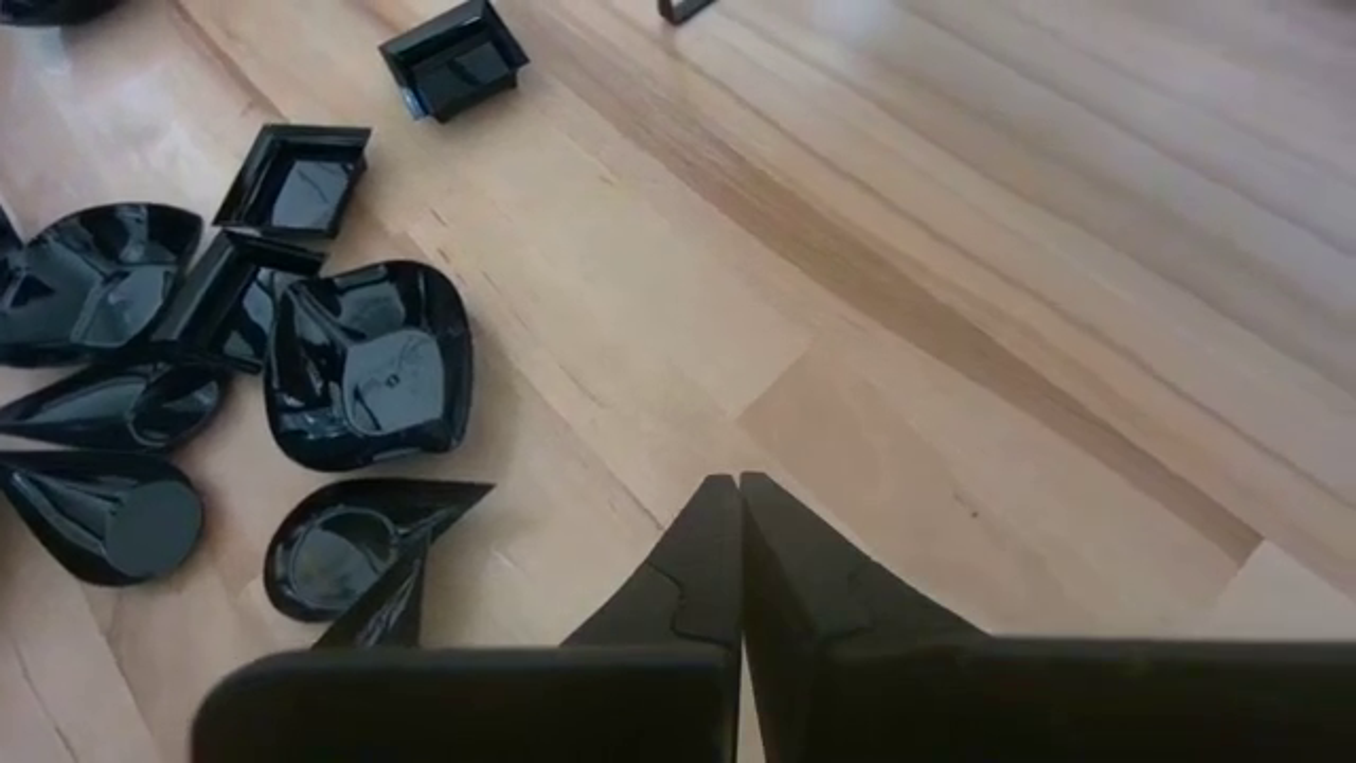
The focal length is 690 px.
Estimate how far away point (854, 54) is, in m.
0.327
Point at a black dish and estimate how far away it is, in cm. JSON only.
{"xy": [369, 350], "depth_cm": 27.0}
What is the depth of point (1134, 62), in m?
0.302
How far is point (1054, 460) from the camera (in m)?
0.239
